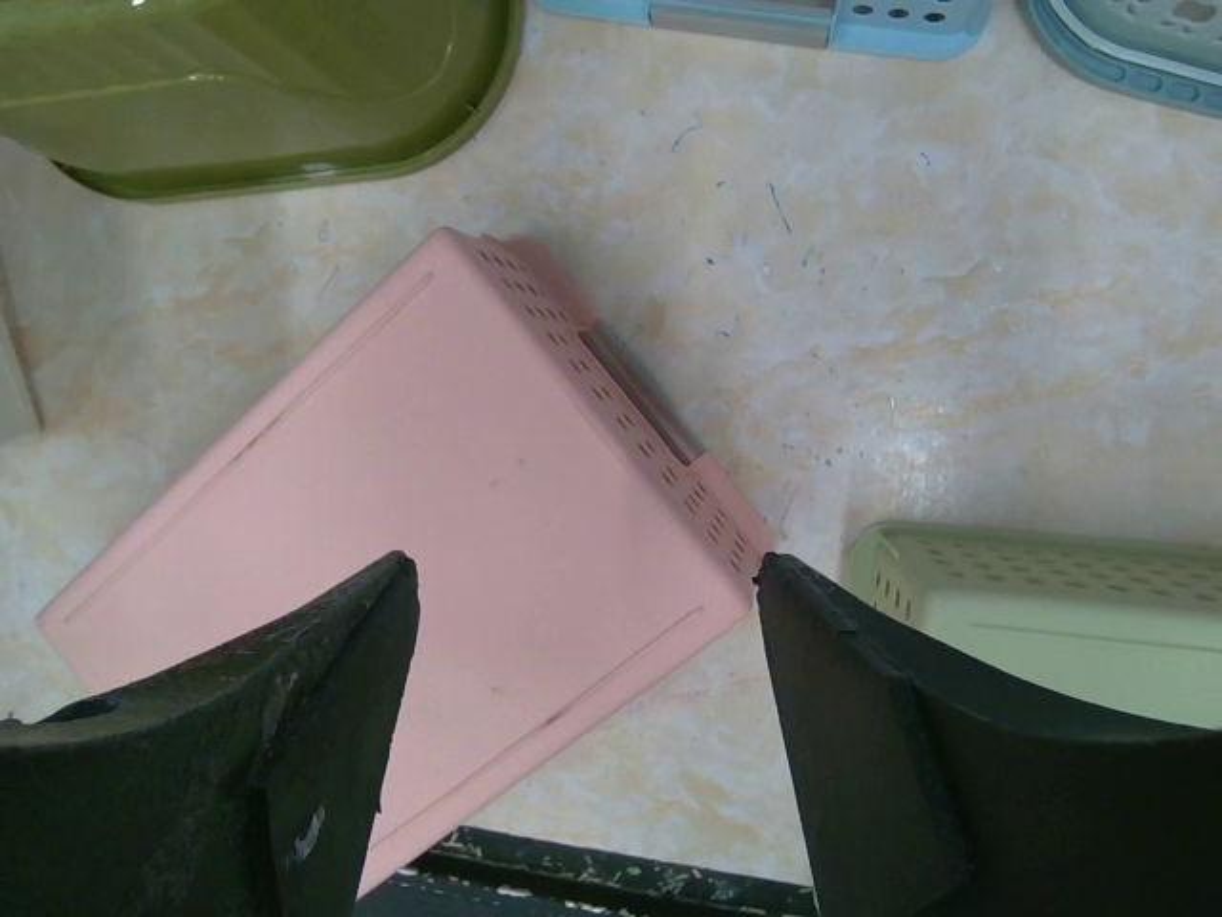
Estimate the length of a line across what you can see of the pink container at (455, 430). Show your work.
Real size ≈ 18.7 cm
Edge pixels: (257, 407), (572, 740)
Size in pixels = √((572 - 257)² + (740 - 407)²) = 458 px
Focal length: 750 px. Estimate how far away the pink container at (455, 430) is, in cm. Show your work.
Distance from the camera = focal length × real size / size in pixels = 750 × 18.7 / 458 = 30.6 cm
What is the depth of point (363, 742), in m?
0.114
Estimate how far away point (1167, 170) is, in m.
0.315
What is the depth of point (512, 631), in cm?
29.6
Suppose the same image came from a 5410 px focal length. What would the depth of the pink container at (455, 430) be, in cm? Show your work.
Distance from the camera = focal length × real size / size in pixels = 5410 × 18.7 / 458 = 220.9 cm
